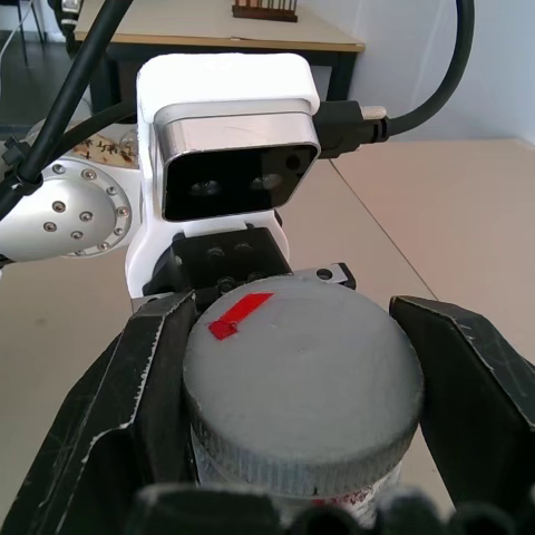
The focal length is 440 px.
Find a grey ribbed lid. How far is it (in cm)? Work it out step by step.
Pixel: (300, 386)
Edges: (184, 360), (419, 416)
Span in the image = √((419 − 184)² + (416 − 360)²) = 242 px
Real span ≈ 4.4 cm
Distance = focal length × real span / span in the image = 440 × 4.4 / 242 = 8.0 cm
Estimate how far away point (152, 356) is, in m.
0.069
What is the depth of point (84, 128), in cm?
14.9
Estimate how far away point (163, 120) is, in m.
0.106
